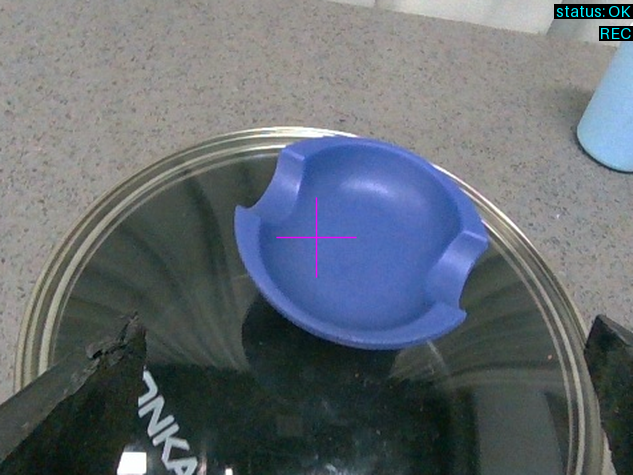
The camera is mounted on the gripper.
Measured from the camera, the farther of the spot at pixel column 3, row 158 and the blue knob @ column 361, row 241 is the spot at pixel column 3, row 158.
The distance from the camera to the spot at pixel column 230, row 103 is 13.6 inches.
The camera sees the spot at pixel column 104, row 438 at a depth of 3.3 inches.
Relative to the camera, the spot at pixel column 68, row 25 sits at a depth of 14.6 inches.
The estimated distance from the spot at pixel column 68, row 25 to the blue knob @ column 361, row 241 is 13.1 inches.
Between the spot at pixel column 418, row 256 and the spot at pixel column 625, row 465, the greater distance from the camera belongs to the spot at pixel column 418, row 256.
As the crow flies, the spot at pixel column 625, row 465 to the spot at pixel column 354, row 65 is 13.9 inches.
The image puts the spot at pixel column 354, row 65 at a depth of 15.7 inches.
